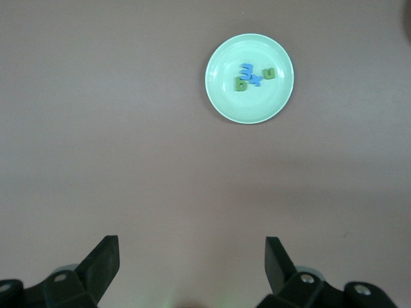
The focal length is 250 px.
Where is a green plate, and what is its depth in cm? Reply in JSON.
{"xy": [250, 108], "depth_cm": 59.3}
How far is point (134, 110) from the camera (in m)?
0.61
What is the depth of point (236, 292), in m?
0.67
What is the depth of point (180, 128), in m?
0.61
